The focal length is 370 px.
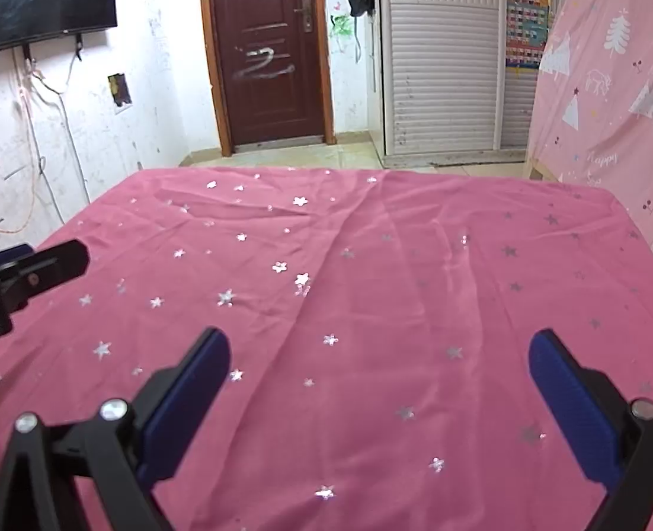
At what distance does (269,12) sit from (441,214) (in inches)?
103.58

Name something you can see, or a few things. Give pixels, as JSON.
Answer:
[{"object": "wall television", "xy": [47, 2]}]

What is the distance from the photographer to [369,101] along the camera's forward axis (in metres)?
2.37

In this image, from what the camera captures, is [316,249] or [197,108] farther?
[197,108]

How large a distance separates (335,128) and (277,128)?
17.95 inches

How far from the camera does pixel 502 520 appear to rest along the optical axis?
0.324 feet

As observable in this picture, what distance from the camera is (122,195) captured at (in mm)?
386

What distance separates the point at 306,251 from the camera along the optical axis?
0.838ft

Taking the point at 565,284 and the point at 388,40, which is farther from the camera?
the point at 388,40

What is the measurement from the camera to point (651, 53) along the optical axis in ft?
2.30

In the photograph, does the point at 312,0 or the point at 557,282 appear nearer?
the point at 557,282

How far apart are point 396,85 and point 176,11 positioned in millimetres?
1738

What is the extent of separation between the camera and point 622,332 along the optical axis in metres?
0.15

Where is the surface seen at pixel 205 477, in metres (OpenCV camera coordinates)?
(-0.053, 0.089, 0.128)

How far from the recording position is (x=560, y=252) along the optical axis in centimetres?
21.9

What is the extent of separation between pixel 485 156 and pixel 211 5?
7.346 feet

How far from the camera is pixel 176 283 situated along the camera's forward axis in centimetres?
24.1

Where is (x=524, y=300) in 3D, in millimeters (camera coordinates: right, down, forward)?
(114, 22, 190)
